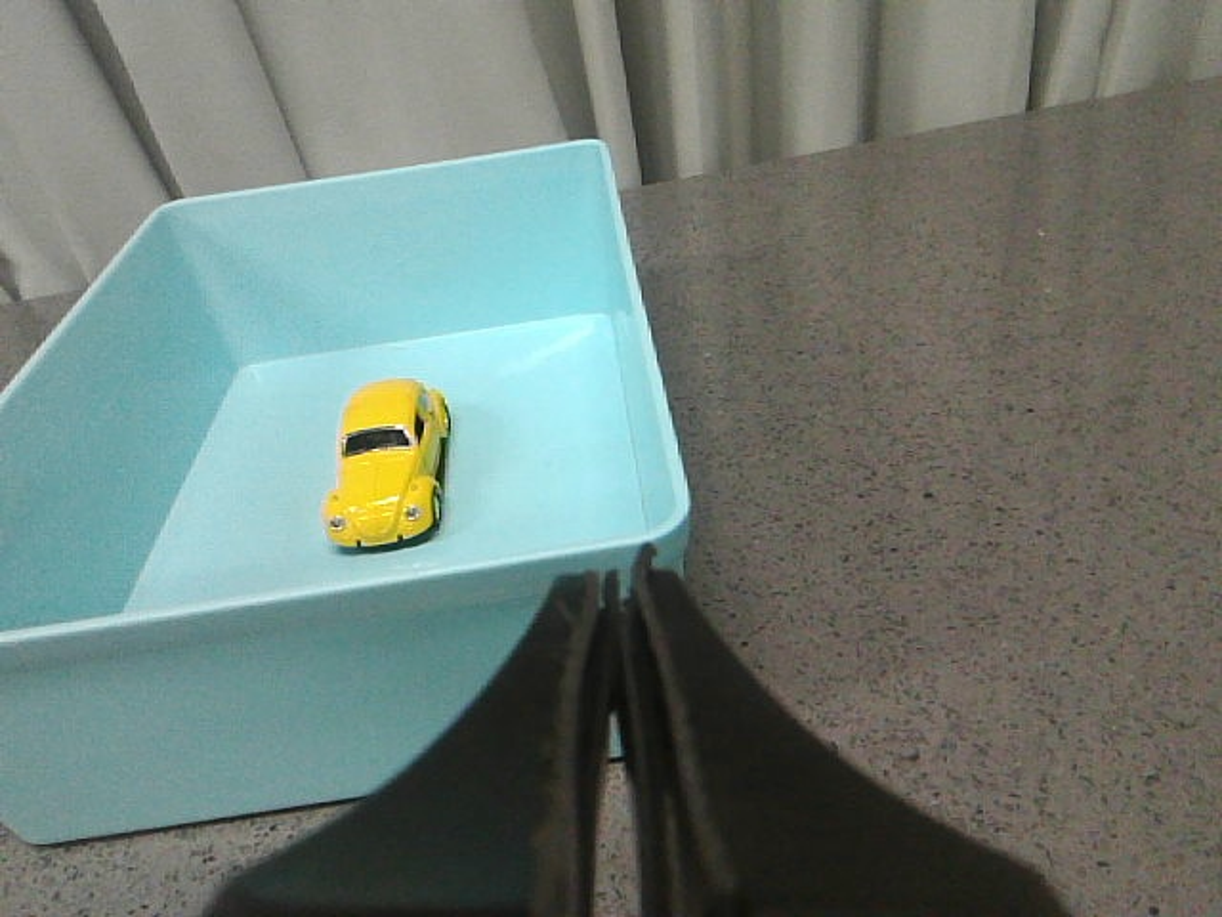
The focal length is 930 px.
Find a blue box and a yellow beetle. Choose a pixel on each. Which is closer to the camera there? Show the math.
Blue box: at (210, 663), depth ~ 25.1 cm
Yellow beetle: at (384, 501), depth ~ 39.0 cm
Comparison: 25.1 < 39.0
Closer to the camera: blue box
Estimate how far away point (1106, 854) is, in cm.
26.0
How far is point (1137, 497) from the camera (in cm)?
37.0
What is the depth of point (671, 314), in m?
0.54
